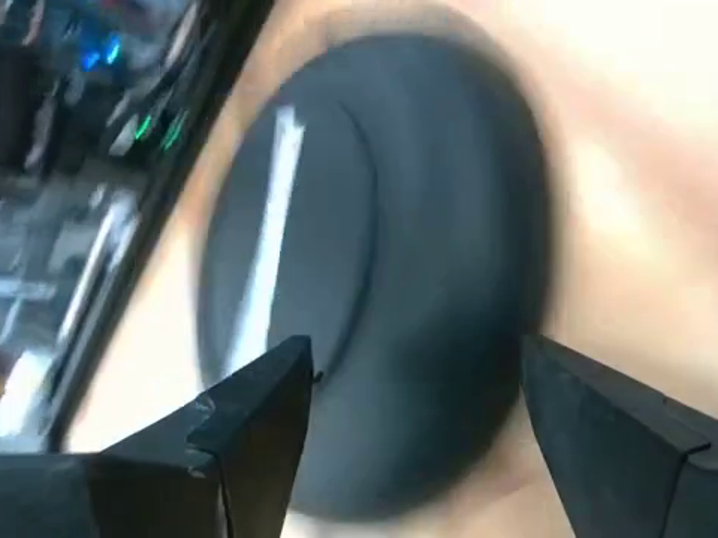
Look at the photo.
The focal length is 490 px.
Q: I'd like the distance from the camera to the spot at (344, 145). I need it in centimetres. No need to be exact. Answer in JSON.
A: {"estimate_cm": 18}
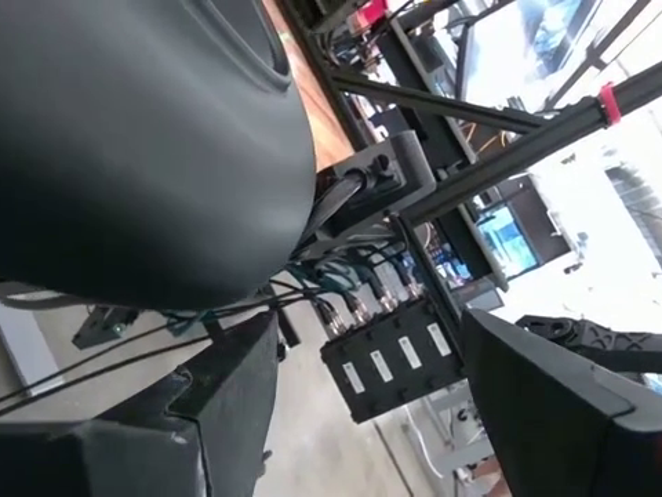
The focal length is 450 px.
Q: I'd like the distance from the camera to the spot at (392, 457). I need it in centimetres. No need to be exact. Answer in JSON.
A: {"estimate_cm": 258}
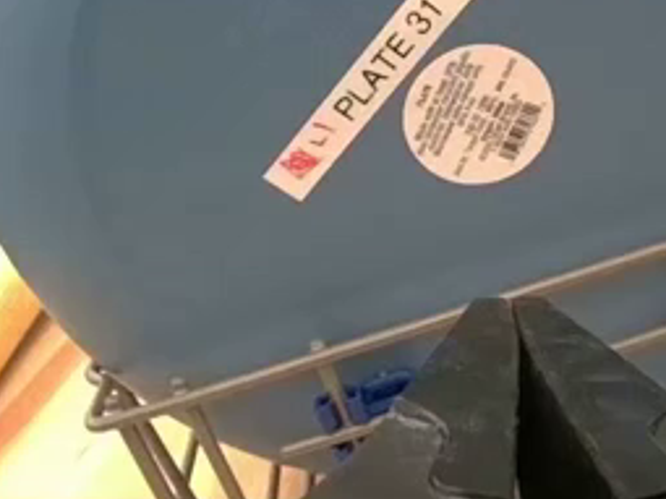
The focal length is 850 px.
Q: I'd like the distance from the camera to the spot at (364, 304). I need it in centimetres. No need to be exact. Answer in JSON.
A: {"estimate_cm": 23}
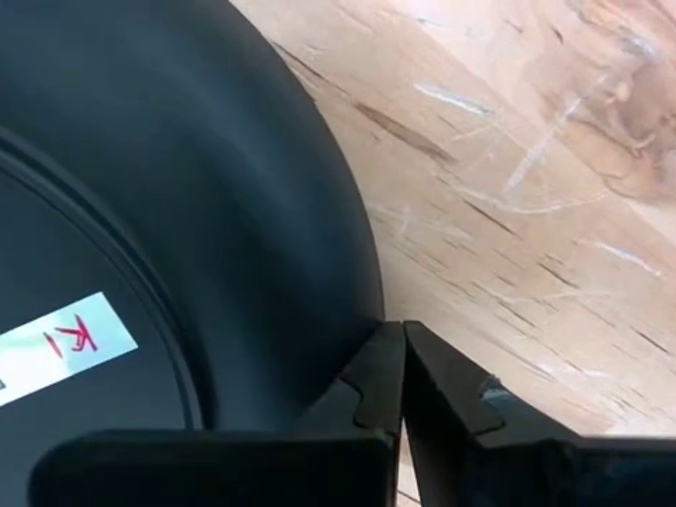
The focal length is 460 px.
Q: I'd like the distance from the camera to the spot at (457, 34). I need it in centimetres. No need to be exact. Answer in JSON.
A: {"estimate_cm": 9}
